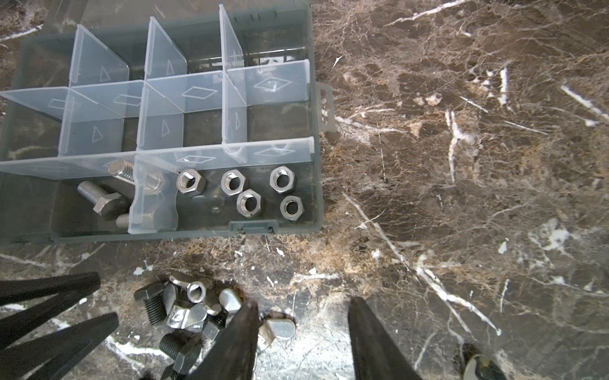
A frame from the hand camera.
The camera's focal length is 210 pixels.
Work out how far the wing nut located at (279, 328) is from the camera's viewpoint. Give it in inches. approx. 7.5 in
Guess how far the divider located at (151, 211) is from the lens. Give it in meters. approx. 0.186 m
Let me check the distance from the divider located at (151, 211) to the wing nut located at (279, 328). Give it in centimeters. approx. 14.8 cm
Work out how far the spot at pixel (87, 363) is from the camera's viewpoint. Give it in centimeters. approx. 20.7 cm
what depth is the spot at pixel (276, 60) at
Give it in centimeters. approx. 24.4 cm
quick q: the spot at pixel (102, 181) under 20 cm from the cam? no
